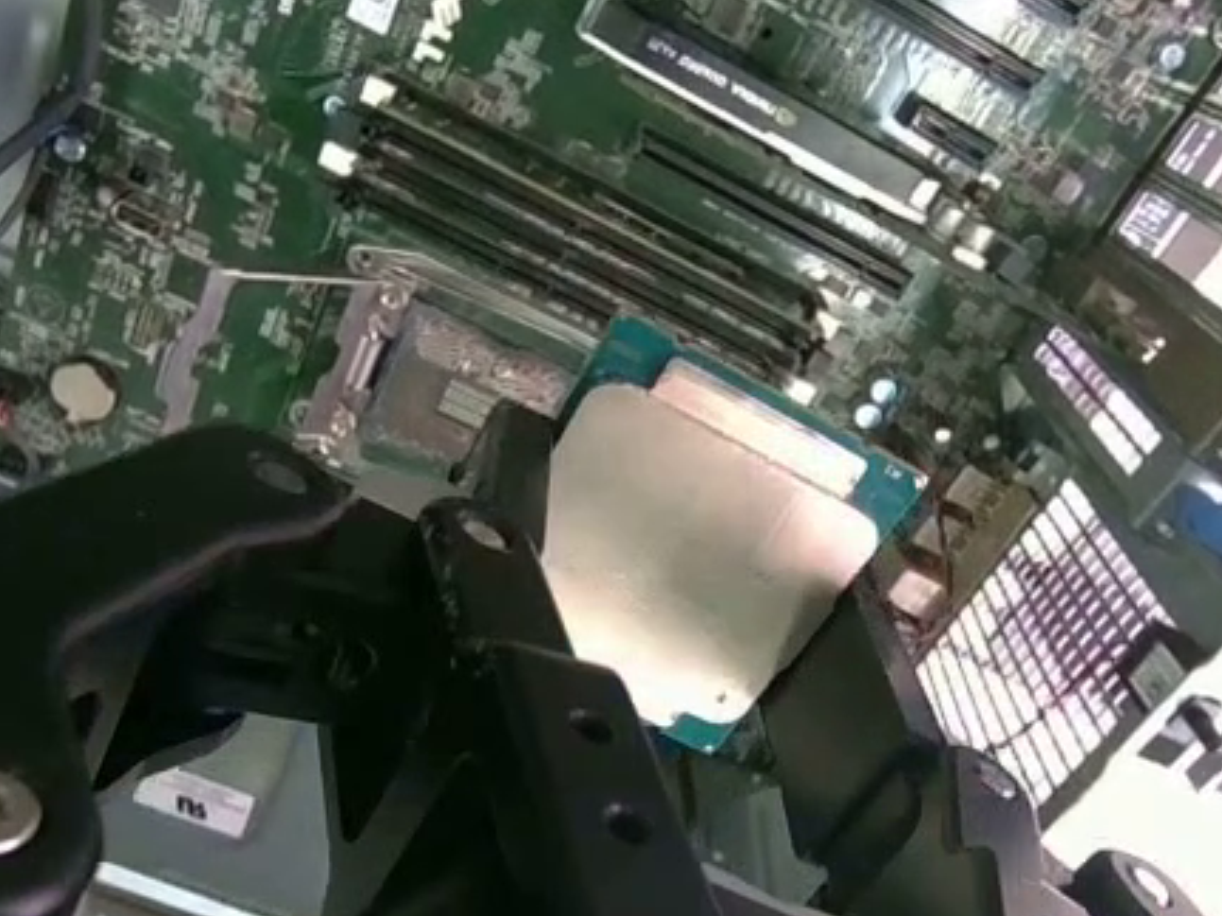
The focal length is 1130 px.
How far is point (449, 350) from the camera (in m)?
0.349
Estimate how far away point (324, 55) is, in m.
0.308
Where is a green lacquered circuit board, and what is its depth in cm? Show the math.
Position in the image: (335, 117)
Edges: (38, 201), (1121, 201)
Apparent size = 1121 - 38 = 1083 px
Actual size ≈ 31.7 cm
Distance from the camera = focal length × actual size / apparent size = 1130 × 31.7 / 1083 = 33.1 cm
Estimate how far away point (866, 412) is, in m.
0.350
